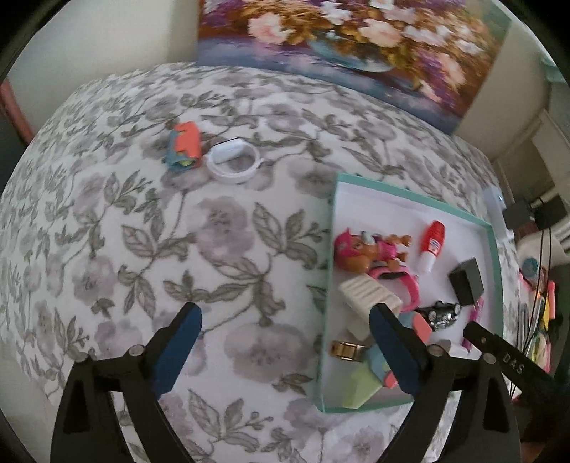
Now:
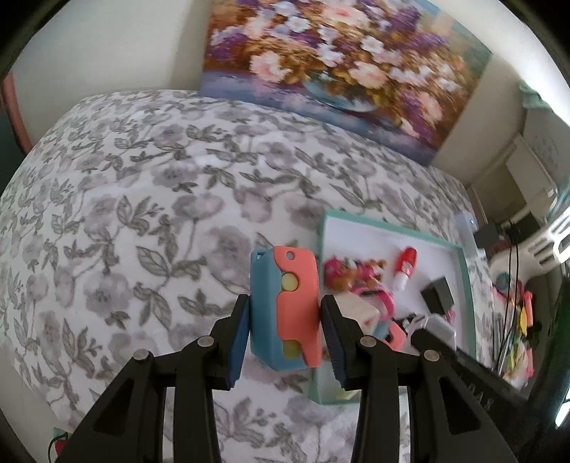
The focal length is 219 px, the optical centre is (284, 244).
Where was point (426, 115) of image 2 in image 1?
[447, 79]
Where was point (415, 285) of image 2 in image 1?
[443, 267]
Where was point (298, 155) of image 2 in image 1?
[306, 116]
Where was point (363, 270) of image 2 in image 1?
[383, 247]
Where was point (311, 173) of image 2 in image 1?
[321, 135]
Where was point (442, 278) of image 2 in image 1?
[472, 260]
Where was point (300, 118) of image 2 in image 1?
[308, 80]
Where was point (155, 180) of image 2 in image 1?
[144, 152]
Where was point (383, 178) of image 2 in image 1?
[404, 143]
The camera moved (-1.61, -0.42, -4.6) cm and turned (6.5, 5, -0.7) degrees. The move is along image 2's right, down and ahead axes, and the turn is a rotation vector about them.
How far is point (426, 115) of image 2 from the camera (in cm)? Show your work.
Match in image 1: (447, 79)
Lens distortion: too large to triangulate
Depth by eye: about 35.0 cm
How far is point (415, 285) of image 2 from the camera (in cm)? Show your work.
Match in image 1: (443, 267)
Lens distortion: too large to triangulate
Depth by eye: about 28.4 cm
